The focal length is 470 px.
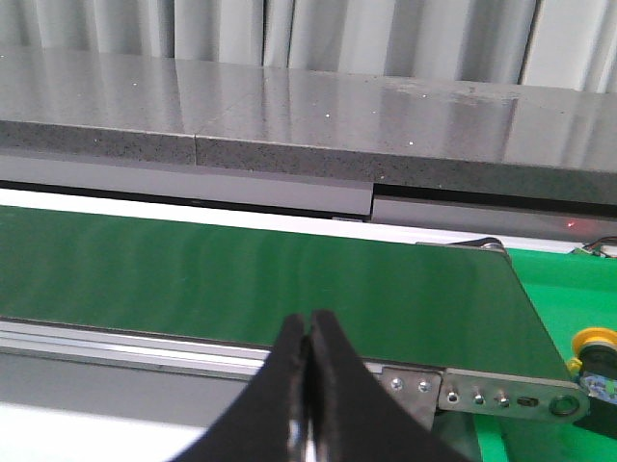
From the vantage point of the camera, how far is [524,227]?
0.591m

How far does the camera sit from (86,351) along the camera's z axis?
29.5 centimetres

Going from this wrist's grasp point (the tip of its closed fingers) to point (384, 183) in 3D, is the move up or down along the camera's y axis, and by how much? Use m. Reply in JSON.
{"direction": "up", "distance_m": 0.076}

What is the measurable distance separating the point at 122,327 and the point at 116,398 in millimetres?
72

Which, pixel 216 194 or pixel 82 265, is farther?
pixel 216 194

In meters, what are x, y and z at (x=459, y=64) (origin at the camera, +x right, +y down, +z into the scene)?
(0.355, -0.358, 1.101)

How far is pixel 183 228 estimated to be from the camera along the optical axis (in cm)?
41.2

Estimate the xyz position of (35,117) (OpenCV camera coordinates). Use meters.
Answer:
(-0.334, -0.126, 0.592)

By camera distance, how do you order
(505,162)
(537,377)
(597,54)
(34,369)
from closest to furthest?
(537,377), (34,369), (505,162), (597,54)

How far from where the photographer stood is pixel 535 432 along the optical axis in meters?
0.323

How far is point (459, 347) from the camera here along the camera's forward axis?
0.292 meters

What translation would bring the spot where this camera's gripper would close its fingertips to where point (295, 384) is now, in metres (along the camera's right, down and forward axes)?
(-0.005, -0.004, -0.036)

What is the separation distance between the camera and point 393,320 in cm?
31.4

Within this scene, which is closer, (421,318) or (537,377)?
(537,377)

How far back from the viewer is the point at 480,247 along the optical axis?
41.2 cm

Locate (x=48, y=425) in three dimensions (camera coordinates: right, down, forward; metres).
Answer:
(-0.166, 0.133, 0.309)

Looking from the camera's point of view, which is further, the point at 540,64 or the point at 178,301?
the point at 540,64

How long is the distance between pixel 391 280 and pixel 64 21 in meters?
1.170

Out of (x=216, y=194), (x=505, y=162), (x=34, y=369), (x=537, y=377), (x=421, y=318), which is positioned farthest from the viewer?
(x=216, y=194)

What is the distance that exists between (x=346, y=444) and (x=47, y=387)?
33.7 centimetres

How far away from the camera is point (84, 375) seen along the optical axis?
343mm

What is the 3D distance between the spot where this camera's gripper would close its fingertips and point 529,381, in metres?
0.204

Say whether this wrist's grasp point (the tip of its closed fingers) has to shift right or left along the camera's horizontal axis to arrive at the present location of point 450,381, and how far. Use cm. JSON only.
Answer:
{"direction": "right", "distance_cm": 8.0}

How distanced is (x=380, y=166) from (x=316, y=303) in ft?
0.916

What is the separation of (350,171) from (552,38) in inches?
30.52

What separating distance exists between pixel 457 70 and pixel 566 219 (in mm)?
630

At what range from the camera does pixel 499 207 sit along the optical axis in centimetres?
58.8
